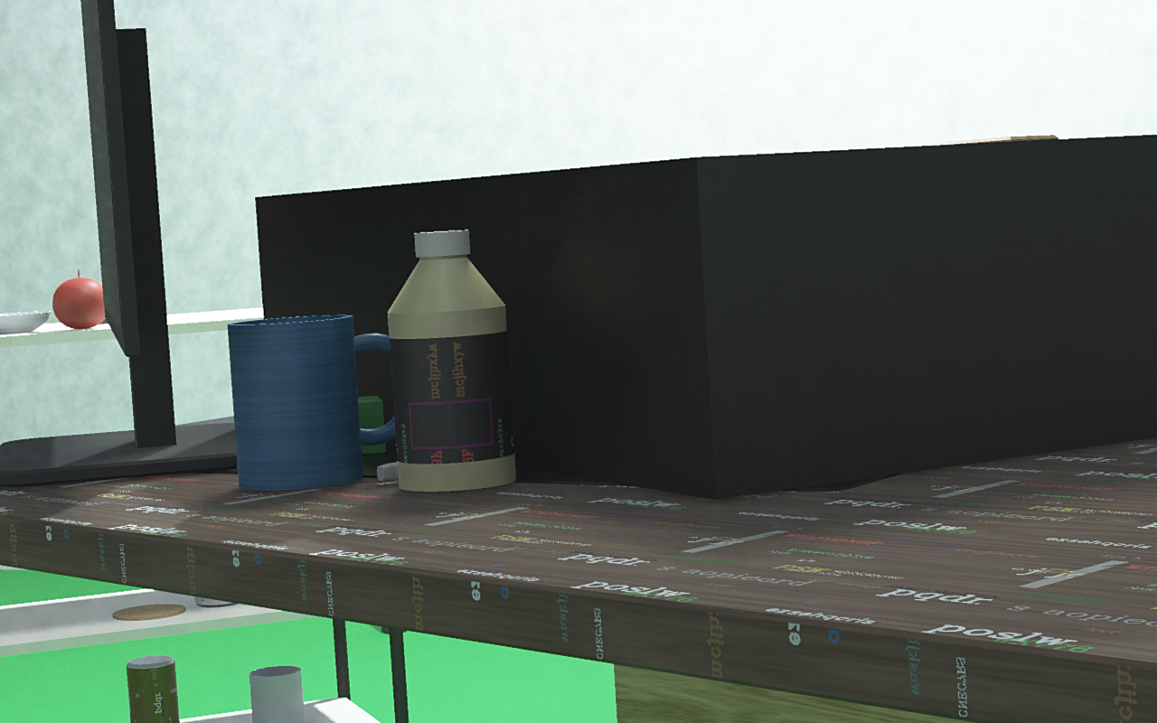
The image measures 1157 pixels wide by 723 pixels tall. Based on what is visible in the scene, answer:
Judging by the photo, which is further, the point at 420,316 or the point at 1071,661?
the point at 420,316

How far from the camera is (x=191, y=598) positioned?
9.929 feet

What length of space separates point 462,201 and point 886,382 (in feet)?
0.99

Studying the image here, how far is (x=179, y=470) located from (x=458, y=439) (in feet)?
0.80

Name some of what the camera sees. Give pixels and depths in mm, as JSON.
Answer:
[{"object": "monitor", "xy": [154, 361], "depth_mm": 1418}, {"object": "bottle", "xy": [450, 373], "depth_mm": 1178}]

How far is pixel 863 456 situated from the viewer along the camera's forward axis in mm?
1131

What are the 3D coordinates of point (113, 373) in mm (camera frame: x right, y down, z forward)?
(-1249, 33, 5872)

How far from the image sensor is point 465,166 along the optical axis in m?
5.39

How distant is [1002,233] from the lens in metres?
1.17

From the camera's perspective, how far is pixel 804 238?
43.63 inches

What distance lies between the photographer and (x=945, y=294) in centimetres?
115.4

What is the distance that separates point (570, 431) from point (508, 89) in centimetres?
417.5

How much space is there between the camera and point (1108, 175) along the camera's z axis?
120.7 cm

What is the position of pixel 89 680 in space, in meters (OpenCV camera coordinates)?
(-1.004, 0.657, 4.492)

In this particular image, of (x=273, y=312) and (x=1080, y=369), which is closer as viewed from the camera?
(x=1080, y=369)

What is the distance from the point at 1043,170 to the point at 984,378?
0.389 feet

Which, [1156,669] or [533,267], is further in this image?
[533,267]

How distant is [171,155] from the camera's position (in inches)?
225.80
